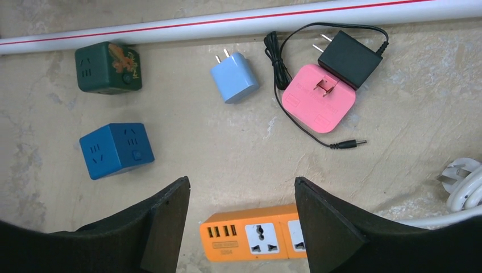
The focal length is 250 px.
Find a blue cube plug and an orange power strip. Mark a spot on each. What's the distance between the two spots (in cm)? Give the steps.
Blue cube plug: at (114, 146), depth ≈ 29.8 cm
Orange power strip: at (250, 234), depth ≈ 27.4 cm
Offset in the image plane ≈ 19.1 cm
Depth offset = 29.8 − 27.4 = 2.4 cm
Straight-line distance = √(offset in the image plane² + depth offset²) = √(19.1² + 2.4²) = 19.3 cm
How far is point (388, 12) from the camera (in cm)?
22.0
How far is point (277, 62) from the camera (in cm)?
26.8
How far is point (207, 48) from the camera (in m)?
0.310
